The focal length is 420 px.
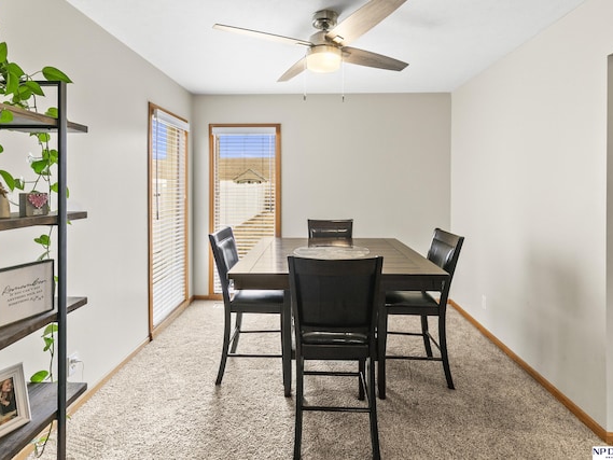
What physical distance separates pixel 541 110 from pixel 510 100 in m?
0.53

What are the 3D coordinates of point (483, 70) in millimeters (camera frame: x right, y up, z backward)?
(1640, 1482, -3919)

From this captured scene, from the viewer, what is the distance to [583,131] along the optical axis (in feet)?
8.00

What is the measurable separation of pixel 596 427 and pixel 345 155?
11.2 feet

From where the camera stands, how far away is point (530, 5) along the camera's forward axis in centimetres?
251

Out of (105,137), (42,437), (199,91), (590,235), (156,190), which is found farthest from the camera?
(199,91)

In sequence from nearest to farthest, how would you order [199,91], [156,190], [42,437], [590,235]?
[42,437], [590,235], [156,190], [199,91]

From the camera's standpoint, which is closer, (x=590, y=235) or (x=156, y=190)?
(x=590, y=235)

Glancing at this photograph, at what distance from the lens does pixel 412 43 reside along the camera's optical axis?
10.4ft

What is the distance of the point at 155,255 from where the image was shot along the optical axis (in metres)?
3.83

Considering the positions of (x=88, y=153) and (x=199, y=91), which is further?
(x=199, y=91)

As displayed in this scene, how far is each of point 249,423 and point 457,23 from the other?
9.22 ft

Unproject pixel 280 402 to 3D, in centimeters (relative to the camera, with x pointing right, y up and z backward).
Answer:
(-16, -106, -257)

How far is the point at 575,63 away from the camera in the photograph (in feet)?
8.22

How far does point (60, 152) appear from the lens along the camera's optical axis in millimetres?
1626

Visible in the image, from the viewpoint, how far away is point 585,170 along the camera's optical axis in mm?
2424

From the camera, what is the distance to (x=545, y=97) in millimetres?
2850

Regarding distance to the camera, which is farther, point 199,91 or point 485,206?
point 199,91

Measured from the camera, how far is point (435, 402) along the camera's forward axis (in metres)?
2.58

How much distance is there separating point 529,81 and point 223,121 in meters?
3.16

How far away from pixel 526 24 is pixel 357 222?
263 centimetres

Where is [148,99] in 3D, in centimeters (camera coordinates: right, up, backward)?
(-135, 111, -353)

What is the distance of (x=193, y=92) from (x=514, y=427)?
14.1 ft
